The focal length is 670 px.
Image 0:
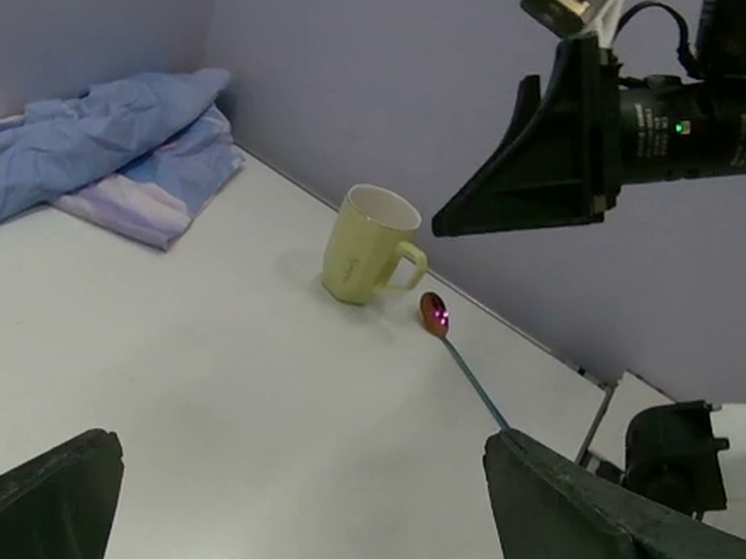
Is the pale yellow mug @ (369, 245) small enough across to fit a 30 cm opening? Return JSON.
{"answer": true}
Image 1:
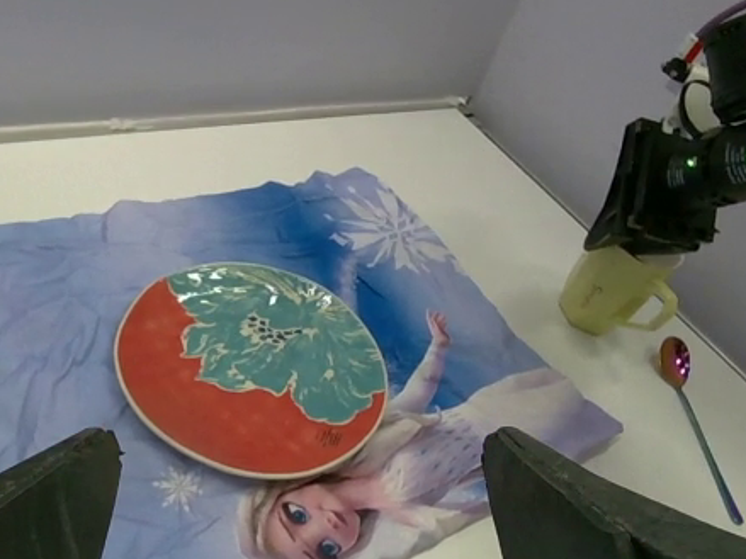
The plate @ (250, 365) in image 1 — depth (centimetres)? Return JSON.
{"answer_cm": 53.3}
